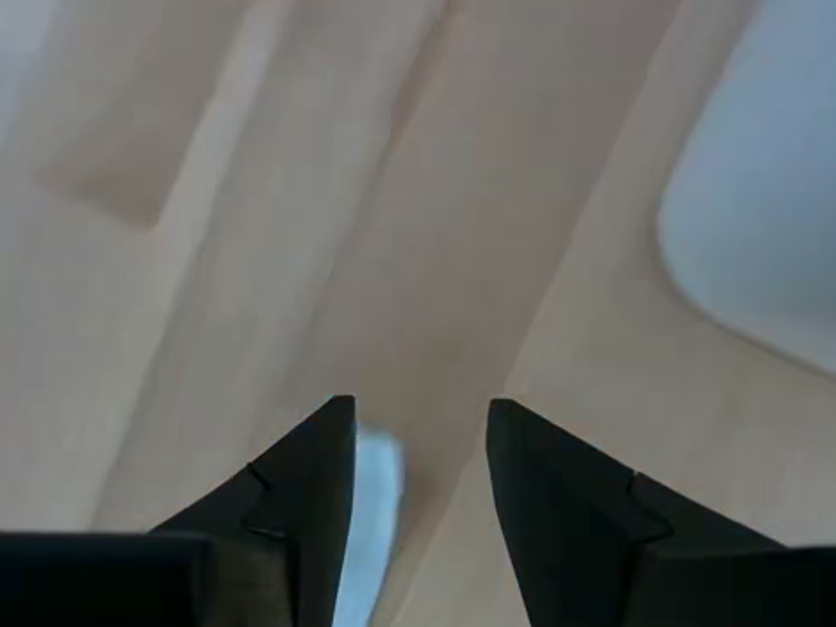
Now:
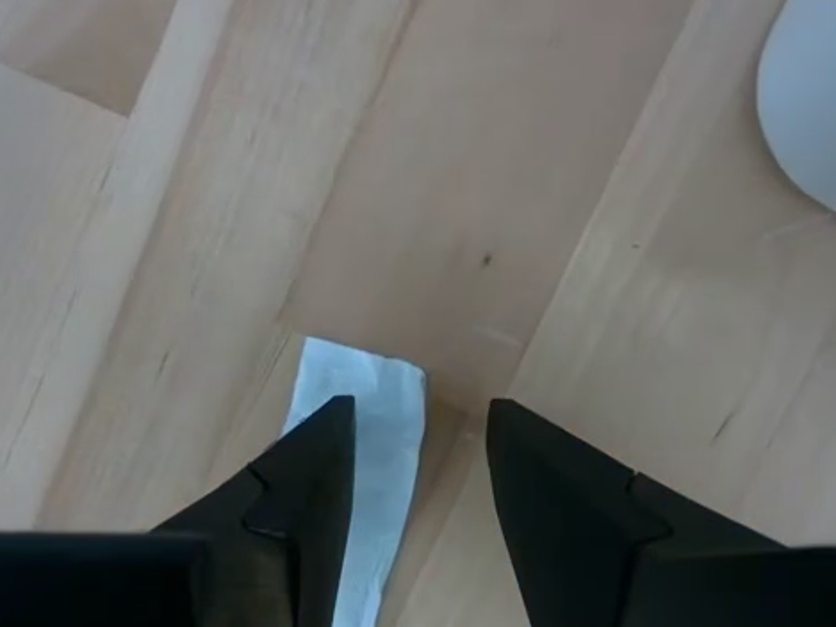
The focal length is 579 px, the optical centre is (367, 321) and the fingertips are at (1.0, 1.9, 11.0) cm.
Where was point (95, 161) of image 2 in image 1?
[124, 264]
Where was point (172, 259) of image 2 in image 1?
[190, 343]
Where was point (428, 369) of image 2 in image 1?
[405, 441]
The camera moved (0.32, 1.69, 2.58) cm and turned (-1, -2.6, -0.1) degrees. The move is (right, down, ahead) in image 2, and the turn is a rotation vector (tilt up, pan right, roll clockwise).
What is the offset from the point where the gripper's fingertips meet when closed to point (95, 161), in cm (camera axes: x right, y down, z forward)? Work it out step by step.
Match in image 1: (124, 264)
Lens distortion: small
Corrected for the turn = (124, 264) rotated by (1, 2.6, 0.1) degrees = (154, 254)
Disparity in y = 254 - 161 = 93 px
Pixels from centre = 254 - 321 = -67 px
Depth = (focal length * move down - pixels from centre * move ahead) / disparity = (579 * 1.69 - (-67) * 2.58) / 93 = (978.51 - (-172.86)) / 93 = 1151.37 / 93 = 12.4 cm
Right of the camera = (x - centre x) * depth / focal length = (95 - 367) * 12.4 / 579 = -5.8 cm
Down from the camera = (y - centre y) * depth / focal length = (161 - 321) * 12.4 / 579 = -3.4 cm
Offset = (right, down, depth) - fingertips = (-5.8, -3.4, 12.4) - (1.0, 1.9, 11.0) = (-6.8, -5.3, 1.4) cm
Between the fingers? no
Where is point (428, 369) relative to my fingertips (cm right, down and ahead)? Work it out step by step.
Match in image 1: (405, 441)
Lens distortion: small
Corrected for the turn = (405, 441) rotated by (1, 2.6, 0.1) degrees = (431, 431)
Disparity in y = 431 - 369 = 62 px
Pixels from centre = 431 - 321 = 110 px
Depth = (focal length * move down - pixels from centre * move ahead) / disparity = (579 * 1.69 - 110 * 2.58) / 62 = (978.51 - 283.8) / 62 = 694.71 / 62 = 11.2 cm
Right of the camera = (x - centre x) * depth / focal length = (428 - 367) * 11.2 / 579 = 1.2 cm
Down from the camera = (y - centre y) * depth / focal length = (369 - 321) * 11.2 / 579 = 0.9 cm
Offset = (right, down, depth) - fingertips = (1.2, 0.9, 11.2) - (1.0, 1.9, 11.0) = (0.2, -1.0, 0.2) cm
Between the fingers? maybe
